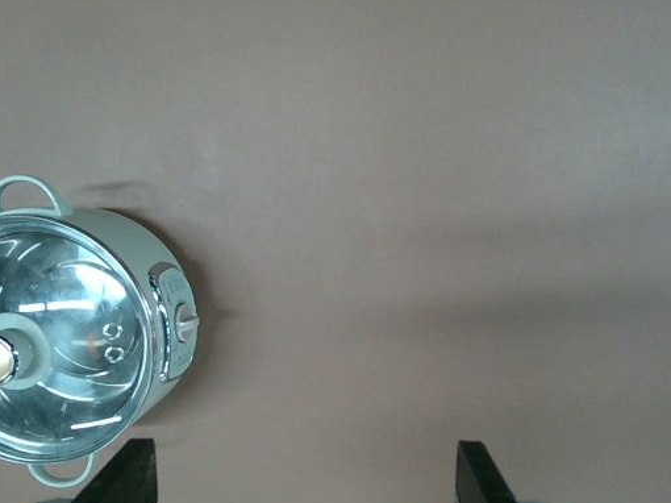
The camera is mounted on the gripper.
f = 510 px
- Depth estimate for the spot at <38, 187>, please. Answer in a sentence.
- The spot at <38, 187> has a depth from the camera of 59.4 cm.
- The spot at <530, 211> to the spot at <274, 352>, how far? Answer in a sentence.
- The real-world distance between the spot at <530, 211> and the spot at <274, 352> is approximately 34.0 cm.
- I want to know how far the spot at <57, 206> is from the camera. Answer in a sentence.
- The picture puts the spot at <57, 206> at a depth of 48.3 cm.
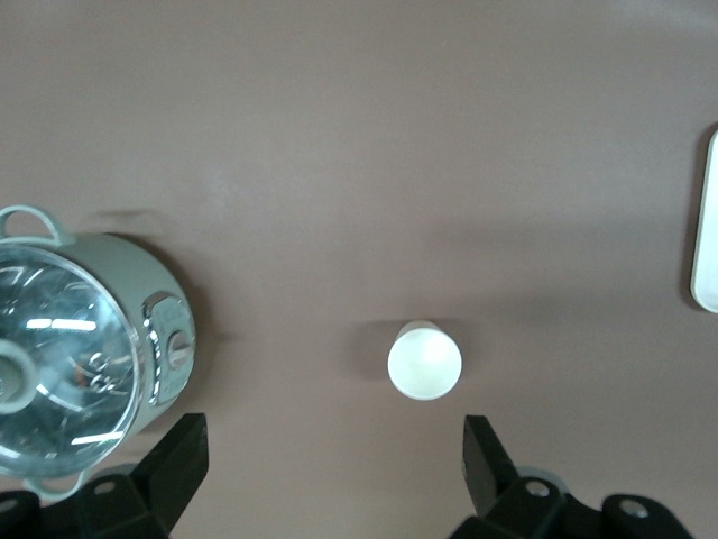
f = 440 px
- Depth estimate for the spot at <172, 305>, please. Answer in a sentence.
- The spot at <172, 305> has a depth from the camera of 48.1 cm.
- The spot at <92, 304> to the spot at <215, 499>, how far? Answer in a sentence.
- The real-world distance between the spot at <92, 304> and the spot at <215, 499> is approximately 30.4 cm.
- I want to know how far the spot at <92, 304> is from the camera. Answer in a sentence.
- The picture puts the spot at <92, 304> at a depth of 49.2 cm.
